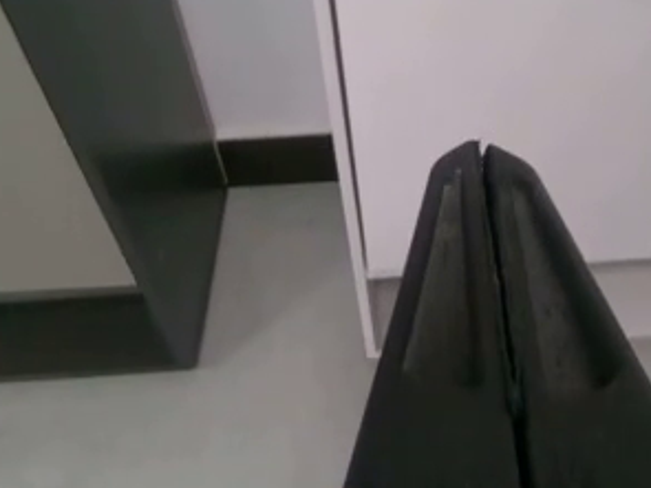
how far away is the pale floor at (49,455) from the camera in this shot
I'd estimate 0.586 m.
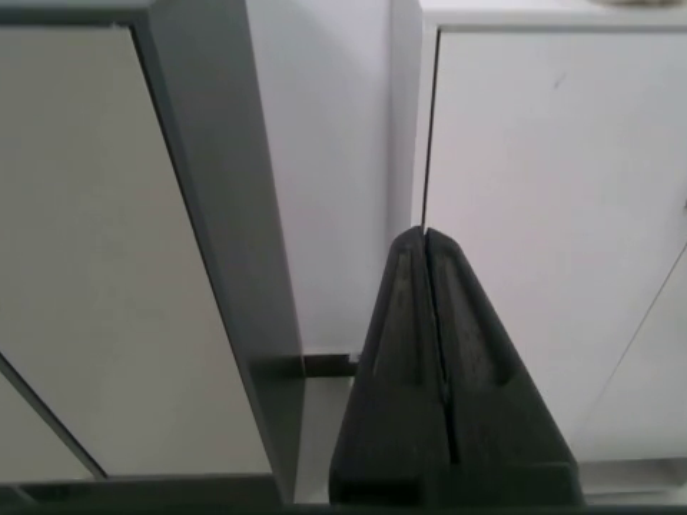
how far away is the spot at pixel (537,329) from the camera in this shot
I'd estimate 0.372 m.
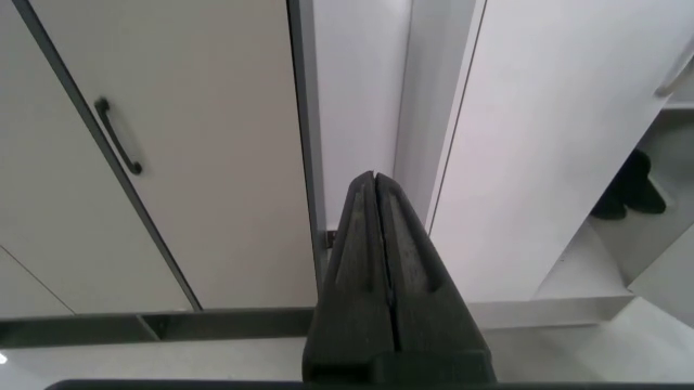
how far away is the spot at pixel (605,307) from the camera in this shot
I'd estimate 0.693 m.
